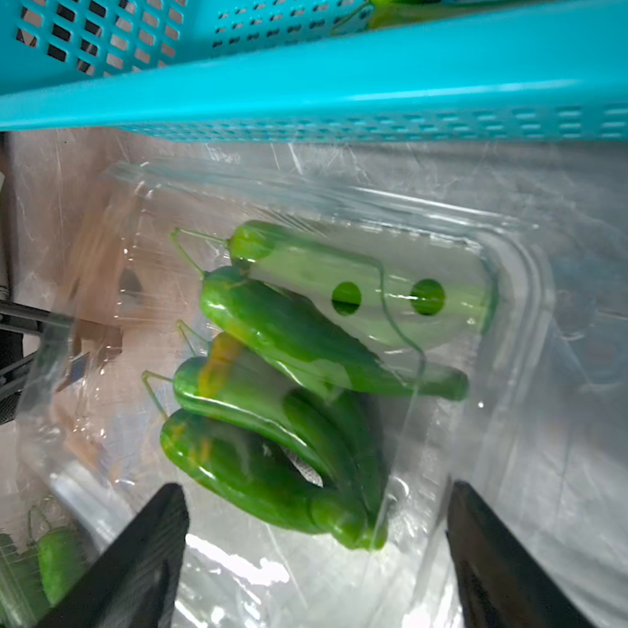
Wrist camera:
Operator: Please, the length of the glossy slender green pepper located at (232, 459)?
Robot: 99 mm
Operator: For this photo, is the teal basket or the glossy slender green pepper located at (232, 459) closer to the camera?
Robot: the glossy slender green pepper
